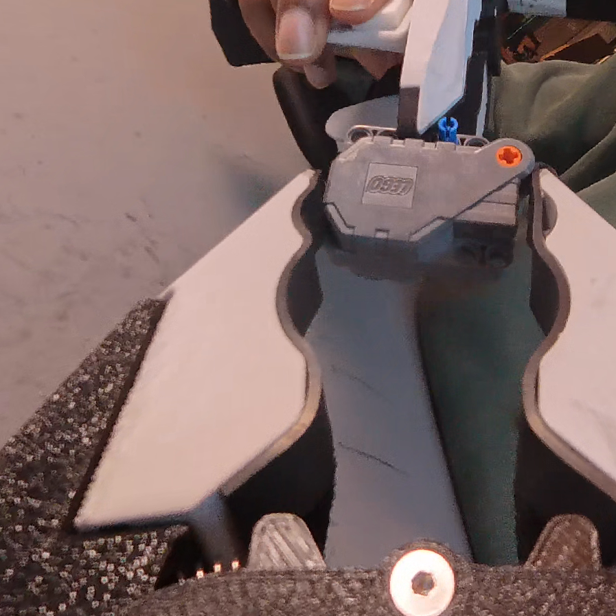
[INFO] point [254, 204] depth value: 11.2 in
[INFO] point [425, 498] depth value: 10.0 in
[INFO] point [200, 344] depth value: 3.6 in
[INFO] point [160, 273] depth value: 8.6 in
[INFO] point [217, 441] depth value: 3.0 in
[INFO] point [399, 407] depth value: 10.9 in
